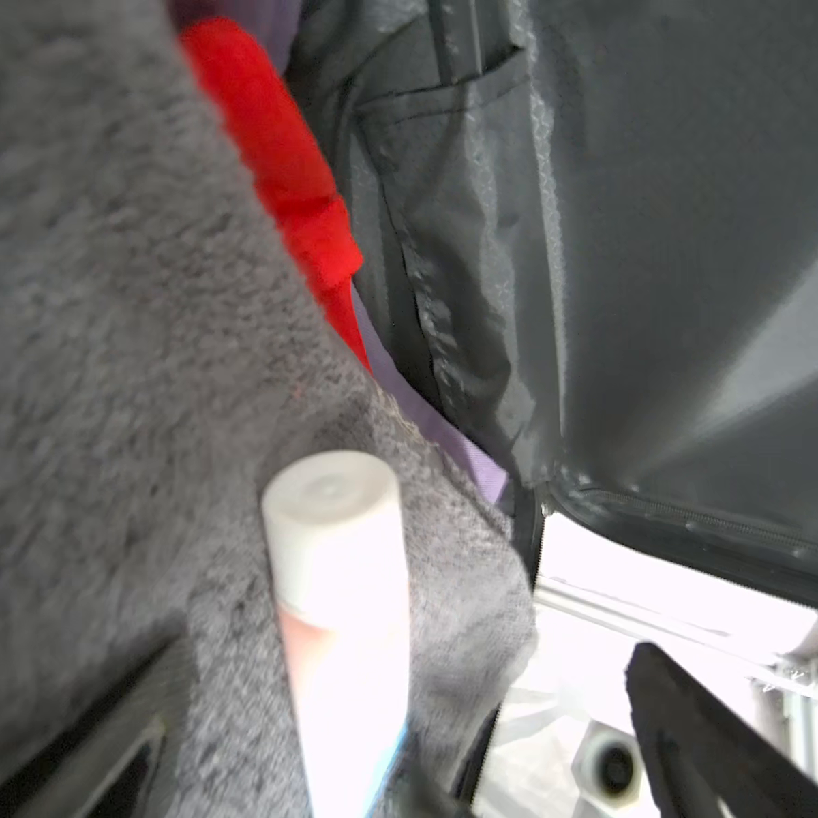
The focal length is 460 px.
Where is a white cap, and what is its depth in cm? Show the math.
Pixel: (352, 586)
Opposite edges: (323, 453), (349, 623)
Apparent size = √((349 - 323)² + (623 - 453)²) = 172 px
Real size ≈ 3.8 cm
Distance = focal length × real size / apparent size = 460 × 3.8 / 172 = 10.2 cm
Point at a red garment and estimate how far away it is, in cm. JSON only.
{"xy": [266, 126], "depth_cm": 8.6}
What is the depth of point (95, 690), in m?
0.067
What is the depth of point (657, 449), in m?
0.276
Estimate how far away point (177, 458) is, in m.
0.074
